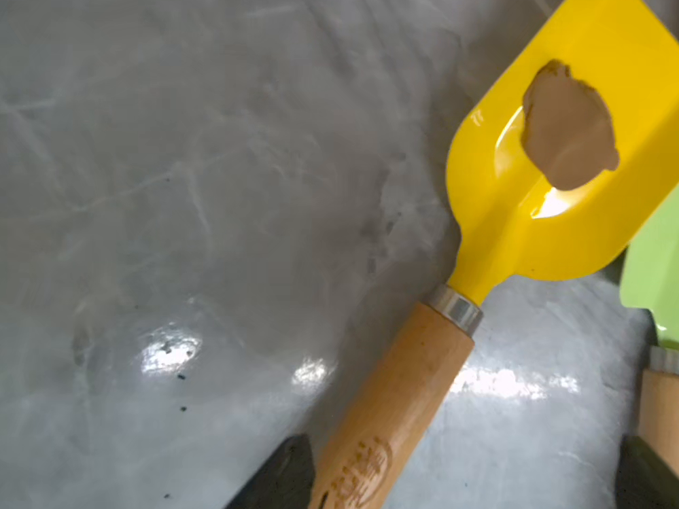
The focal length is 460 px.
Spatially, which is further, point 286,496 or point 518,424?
point 518,424

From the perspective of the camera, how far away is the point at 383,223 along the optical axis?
147 mm

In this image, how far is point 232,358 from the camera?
15.4cm

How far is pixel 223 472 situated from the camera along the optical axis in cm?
16.2

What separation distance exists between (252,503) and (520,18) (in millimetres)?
140

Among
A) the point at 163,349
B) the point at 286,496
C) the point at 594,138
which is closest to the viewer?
the point at 286,496

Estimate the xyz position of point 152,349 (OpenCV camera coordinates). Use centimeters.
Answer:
(-5.0, 2.5, 15.3)

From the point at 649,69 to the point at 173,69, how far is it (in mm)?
142

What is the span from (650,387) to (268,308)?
0.135 metres

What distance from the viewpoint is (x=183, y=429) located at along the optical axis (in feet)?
0.520

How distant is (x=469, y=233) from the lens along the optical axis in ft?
0.467

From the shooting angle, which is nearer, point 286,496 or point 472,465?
point 286,496

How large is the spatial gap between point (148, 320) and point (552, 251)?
12.4cm

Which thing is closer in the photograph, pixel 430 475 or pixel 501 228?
pixel 501 228

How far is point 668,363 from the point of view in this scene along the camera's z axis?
146mm

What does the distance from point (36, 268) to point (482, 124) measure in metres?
0.127

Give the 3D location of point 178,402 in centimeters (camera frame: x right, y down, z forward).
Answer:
(-4.4, 4.0, 15.7)

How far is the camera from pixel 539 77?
126 mm

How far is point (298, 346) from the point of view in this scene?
0.506 ft

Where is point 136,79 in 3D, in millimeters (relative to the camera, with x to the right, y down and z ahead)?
(-52, -45, 138)

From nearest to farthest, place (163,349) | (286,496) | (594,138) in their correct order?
(286,496)
(594,138)
(163,349)

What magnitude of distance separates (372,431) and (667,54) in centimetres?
14.0

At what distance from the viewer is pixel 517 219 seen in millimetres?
142
